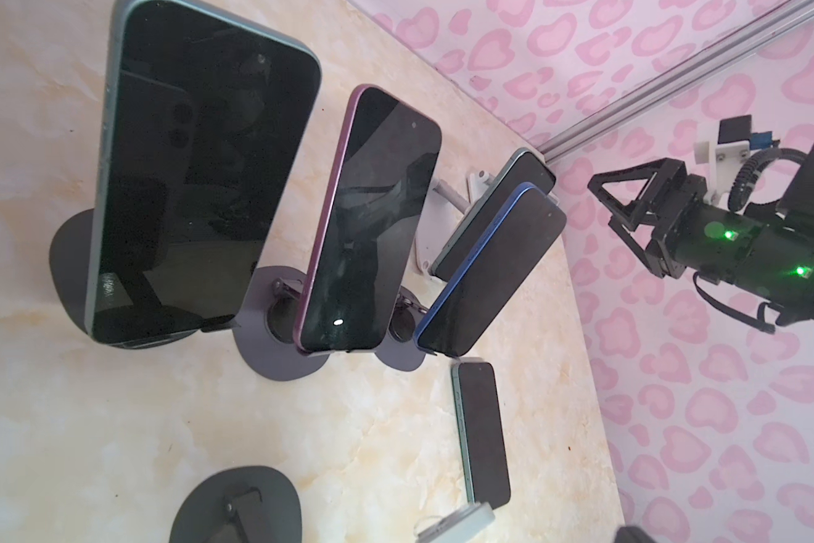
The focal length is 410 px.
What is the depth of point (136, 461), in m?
0.227
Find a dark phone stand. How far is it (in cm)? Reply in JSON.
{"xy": [71, 240], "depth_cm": 22.9}
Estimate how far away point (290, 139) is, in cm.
17.7
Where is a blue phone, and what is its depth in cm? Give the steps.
Pixel: (528, 224)
Edge pixels: (431, 352), (548, 197)
Span in pixels = √((548 − 431)² + (352 − 197)²) = 194 px
Real span ≈ 14.6 cm
Distance from the camera = focal length × real span / span in pixels = 410 × 14.6 / 194 = 30.9 cm
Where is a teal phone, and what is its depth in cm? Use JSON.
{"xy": [474, 384], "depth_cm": 45.8}
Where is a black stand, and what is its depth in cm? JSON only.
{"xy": [244, 497], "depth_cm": 25.0}
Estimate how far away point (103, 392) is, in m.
0.224
